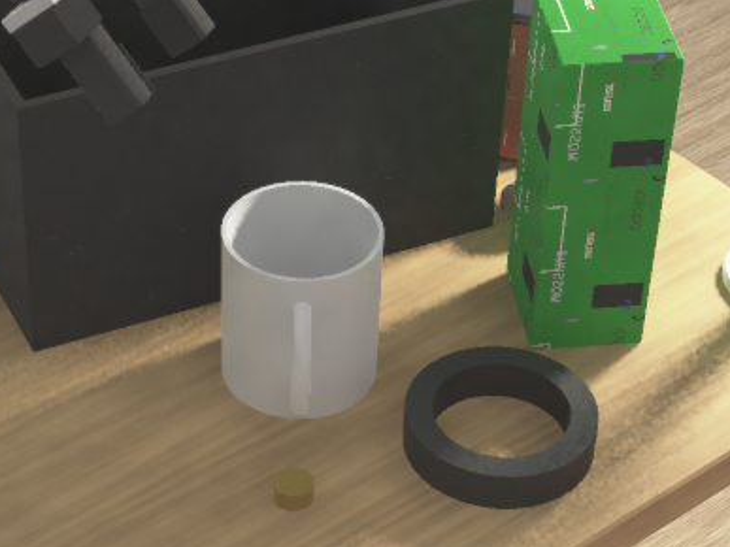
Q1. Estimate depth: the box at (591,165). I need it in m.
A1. The scene depth at the box at (591,165) is 1.30 meters.

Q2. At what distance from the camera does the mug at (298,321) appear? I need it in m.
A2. Seen from the camera, the mug at (298,321) lies at a depth of 1.26 meters.

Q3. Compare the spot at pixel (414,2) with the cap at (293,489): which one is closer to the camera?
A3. The nearer to the camera, of the spot at pixel (414,2) and the cap at (293,489), is the cap at (293,489).

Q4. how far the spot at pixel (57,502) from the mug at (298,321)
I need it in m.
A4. The spot at pixel (57,502) and the mug at (298,321) are 0.16 meters apart.

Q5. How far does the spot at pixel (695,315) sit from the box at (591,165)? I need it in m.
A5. The distance of the box at (591,165) from the spot at pixel (695,315) is about 0.16 meters.

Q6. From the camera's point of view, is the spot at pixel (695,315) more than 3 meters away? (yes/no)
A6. no

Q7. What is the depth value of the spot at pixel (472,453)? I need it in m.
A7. The spot at pixel (472,453) appears at a camera distance of 1.28 meters.

